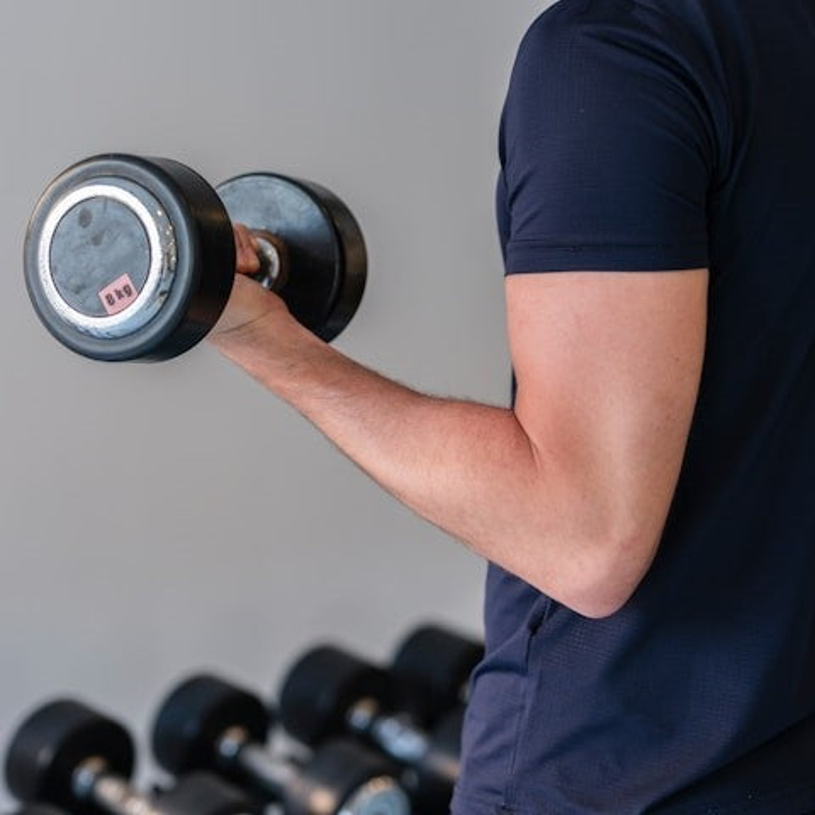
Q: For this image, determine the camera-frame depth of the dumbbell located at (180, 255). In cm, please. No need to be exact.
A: 122
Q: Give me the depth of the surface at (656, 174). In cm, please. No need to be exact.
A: 111
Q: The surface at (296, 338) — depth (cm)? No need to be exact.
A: 124
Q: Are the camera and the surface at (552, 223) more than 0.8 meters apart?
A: yes
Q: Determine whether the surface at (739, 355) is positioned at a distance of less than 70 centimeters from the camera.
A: no
